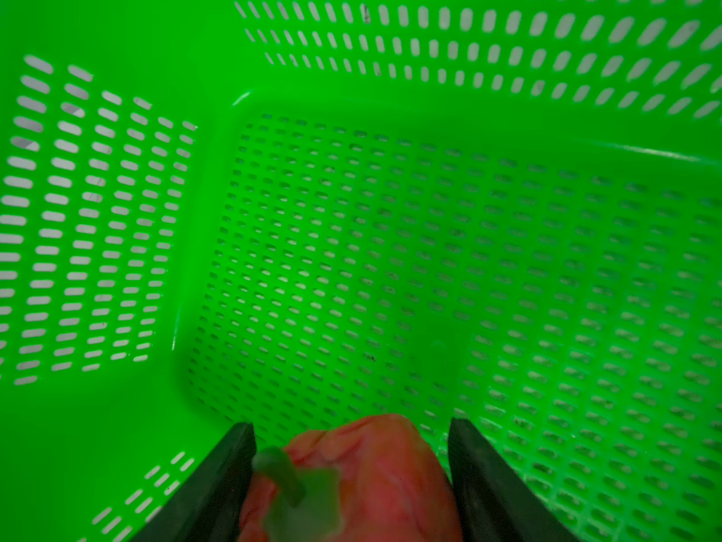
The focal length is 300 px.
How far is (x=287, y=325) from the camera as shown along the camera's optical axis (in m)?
0.170

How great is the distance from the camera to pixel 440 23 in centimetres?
10.7

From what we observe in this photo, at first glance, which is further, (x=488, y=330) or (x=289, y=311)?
(x=289, y=311)

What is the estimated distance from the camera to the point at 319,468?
0.080 m

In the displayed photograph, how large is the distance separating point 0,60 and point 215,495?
0.510ft

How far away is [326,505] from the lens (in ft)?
0.241

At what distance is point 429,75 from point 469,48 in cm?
1.9

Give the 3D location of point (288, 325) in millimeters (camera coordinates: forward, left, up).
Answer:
(169, 41, -28)

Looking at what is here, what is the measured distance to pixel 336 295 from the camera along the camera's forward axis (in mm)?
161

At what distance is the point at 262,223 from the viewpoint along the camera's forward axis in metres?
0.173

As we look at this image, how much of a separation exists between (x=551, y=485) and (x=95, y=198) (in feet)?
0.774

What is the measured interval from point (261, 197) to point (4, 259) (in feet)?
0.359

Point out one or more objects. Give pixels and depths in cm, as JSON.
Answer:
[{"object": "green basket", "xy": [108, 422], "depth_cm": 16.0}, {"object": "red pepper", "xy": [371, 469], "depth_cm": 7.7}]

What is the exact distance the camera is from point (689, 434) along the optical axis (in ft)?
0.397

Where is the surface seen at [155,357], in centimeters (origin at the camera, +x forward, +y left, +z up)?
(17.9, 12.4, -4.9)

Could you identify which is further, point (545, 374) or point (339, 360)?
point (339, 360)

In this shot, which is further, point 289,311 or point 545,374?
point 289,311

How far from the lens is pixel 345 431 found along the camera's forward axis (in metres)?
0.088
